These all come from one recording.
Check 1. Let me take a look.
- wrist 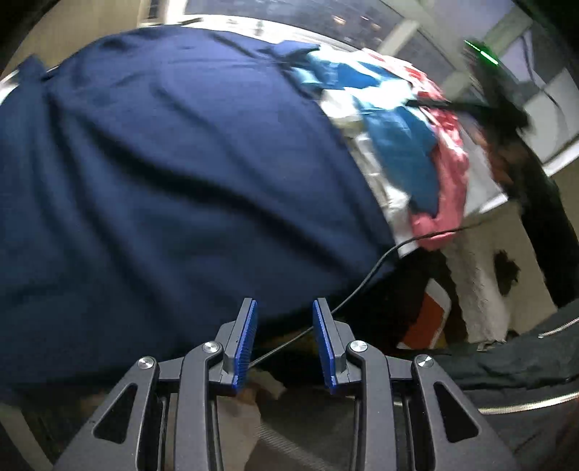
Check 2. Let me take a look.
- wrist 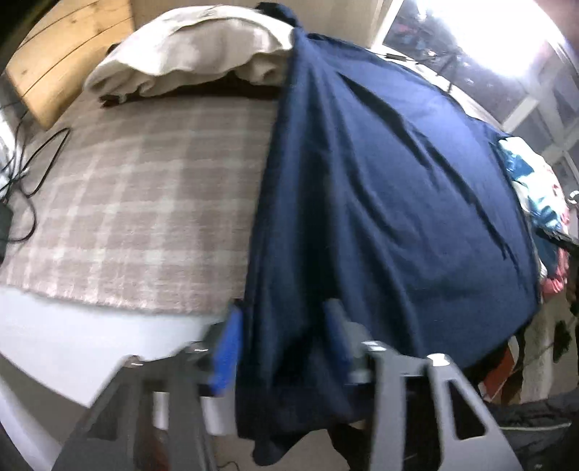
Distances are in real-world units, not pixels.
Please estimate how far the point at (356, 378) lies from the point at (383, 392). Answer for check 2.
13 mm.

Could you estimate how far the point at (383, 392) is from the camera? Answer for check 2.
52 mm.

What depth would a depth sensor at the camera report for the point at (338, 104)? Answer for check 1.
281 mm.

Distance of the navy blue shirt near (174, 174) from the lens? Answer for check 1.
171 mm.

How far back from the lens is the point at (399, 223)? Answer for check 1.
262 mm.

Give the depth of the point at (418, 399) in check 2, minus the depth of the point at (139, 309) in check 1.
-78 mm.

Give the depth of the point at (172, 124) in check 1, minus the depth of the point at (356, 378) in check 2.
124 mm.

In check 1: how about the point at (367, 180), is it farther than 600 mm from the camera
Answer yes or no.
No.

